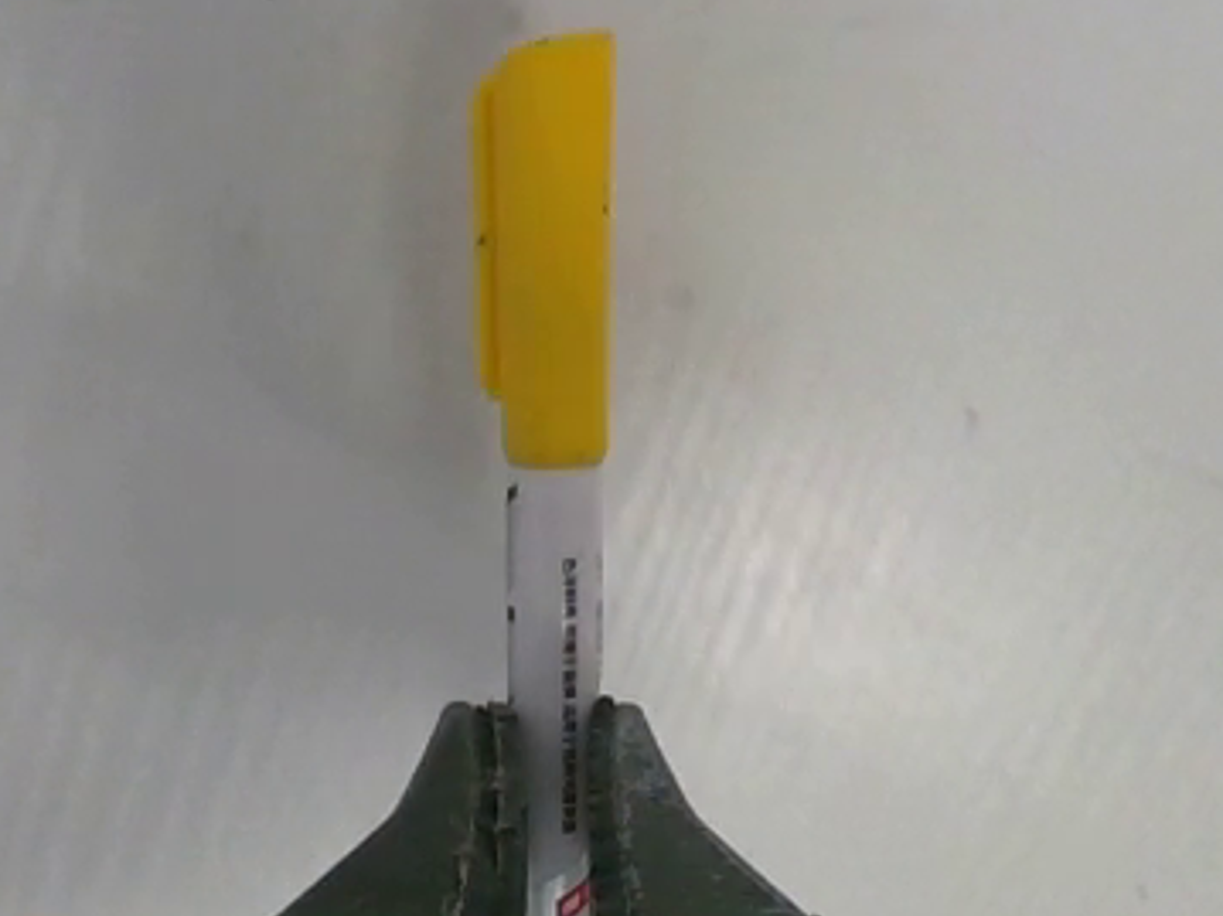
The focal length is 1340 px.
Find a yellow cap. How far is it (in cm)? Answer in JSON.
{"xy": [543, 114], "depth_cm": 12.6}
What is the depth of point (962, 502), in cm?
17.3
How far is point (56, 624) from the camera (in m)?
0.163
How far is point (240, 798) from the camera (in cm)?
17.2
